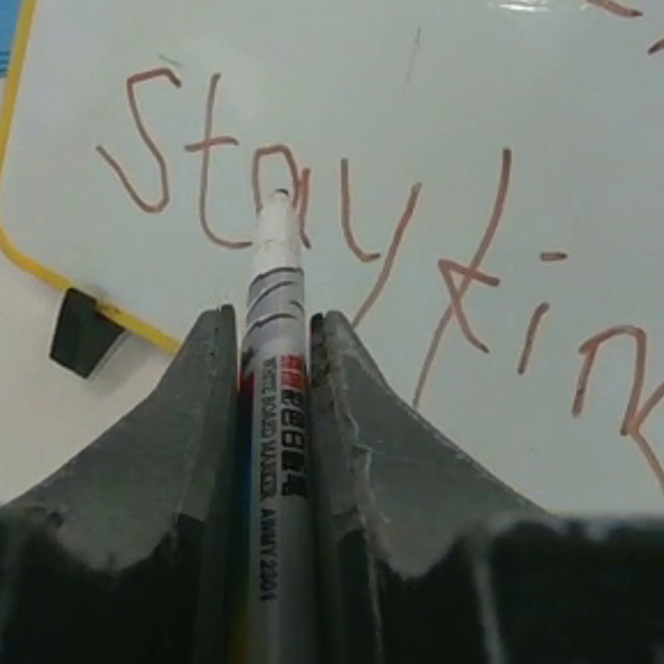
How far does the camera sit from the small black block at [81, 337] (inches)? 15.3 in
